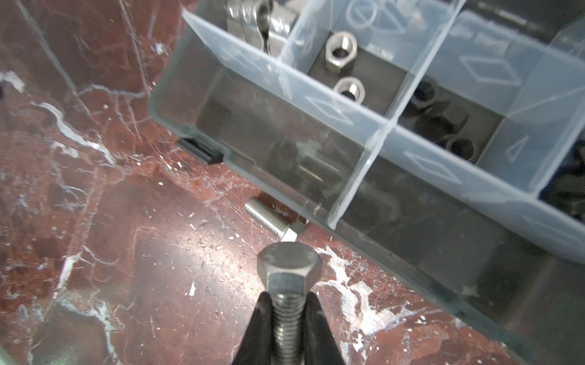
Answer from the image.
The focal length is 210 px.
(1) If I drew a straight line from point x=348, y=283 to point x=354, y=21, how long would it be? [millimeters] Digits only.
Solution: 184
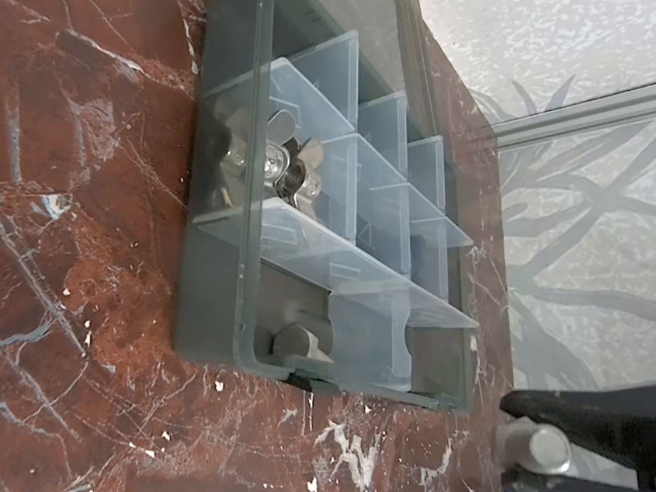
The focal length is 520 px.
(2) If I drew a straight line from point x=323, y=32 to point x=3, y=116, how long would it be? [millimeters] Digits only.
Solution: 203
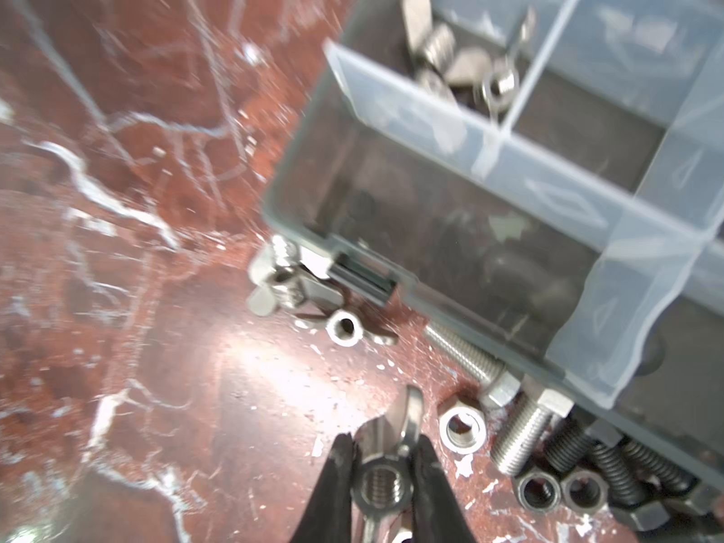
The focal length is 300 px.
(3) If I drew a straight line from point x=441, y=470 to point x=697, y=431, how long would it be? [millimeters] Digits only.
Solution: 170
